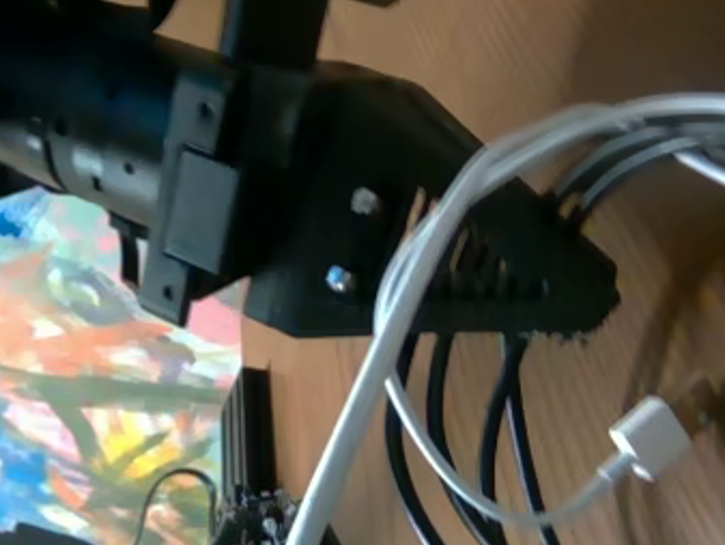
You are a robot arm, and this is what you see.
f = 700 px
Operator: Compared with the point at x=487, y=311, is the point at x=78, y=459 closer to the camera?
Robot: nope
Operator: is the camera less than 30 cm away from the point at x=510, y=272
Robot: yep
Operator: depth from camera for the point at x=188, y=345
Answer in a sentence.
Robot: The camera is separated from the point at x=188, y=345 by 104.9 cm.
Operator: Is the point at x=569, y=24 or the point at x=401, y=233 the nearer one? Answer in a sentence.
Robot: In the depth comparison of the point at x=569, y=24 and the point at x=401, y=233, the closer one is the point at x=401, y=233.
Operator: How far is the point at x=569, y=24 to the point at x=78, y=459? Answer in a sentence.
Robot: The actual distance between the point at x=569, y=24 and the point at x=78, y=459 is close to 119.9 cm.
Operator: What's the distance to the point at x=467, y=9 from the camera position? Answer in a sentence.
Robot: The point at x=467, y=9 has a depth from the camera of 34.6 cm.
